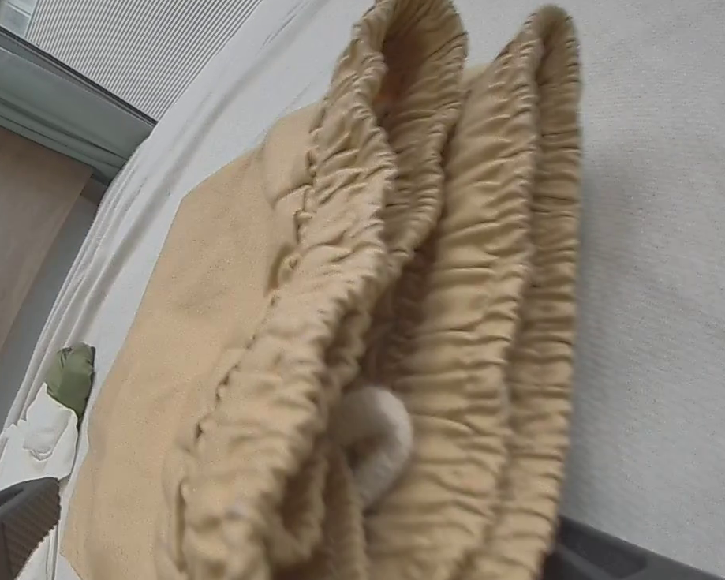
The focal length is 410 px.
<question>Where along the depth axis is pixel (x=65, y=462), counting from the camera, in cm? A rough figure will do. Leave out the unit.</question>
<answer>29</answer>
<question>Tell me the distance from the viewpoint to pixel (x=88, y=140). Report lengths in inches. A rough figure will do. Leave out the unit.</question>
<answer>39</answer>
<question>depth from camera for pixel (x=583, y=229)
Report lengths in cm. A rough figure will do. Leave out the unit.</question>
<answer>10</answer>
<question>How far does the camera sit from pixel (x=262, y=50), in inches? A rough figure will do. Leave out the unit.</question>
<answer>16</answer>
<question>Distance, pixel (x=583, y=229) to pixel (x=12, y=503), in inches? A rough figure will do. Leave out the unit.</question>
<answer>6</answer>
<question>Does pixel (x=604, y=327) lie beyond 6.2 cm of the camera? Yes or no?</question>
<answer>yes</answer>
